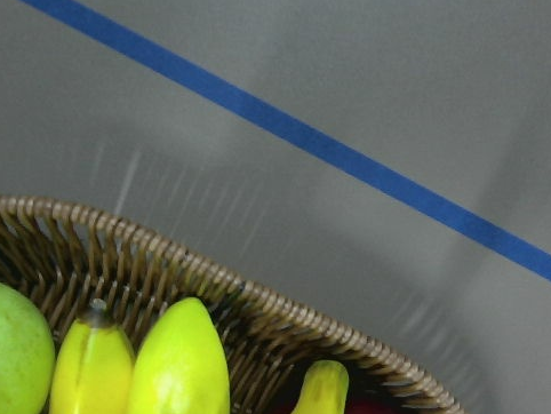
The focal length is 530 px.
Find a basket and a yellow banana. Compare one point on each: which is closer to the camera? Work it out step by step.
Basket: at (68, 254), depth ~ 21.1 cm
Yellow banana: at (93, 371), depth ~ 18.6 cm
Depths: 18.6 < 21.1
Closer to the camera: yellow banana
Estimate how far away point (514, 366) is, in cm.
24.0
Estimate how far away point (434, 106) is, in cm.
21.8
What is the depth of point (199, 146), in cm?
22.2
